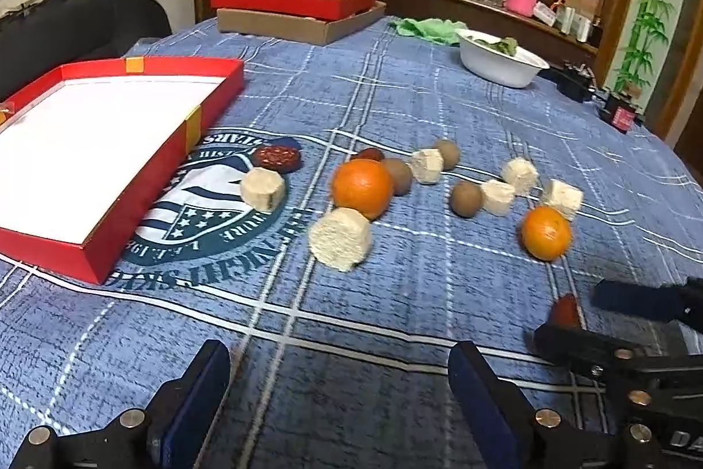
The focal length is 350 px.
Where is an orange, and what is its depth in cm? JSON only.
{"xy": [360, 184], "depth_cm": 18.3}
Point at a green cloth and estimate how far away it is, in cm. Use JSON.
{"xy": [434, 29], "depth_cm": 54.8}
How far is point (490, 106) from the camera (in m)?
0.349
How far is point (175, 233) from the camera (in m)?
0.185
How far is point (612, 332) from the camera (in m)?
0.156
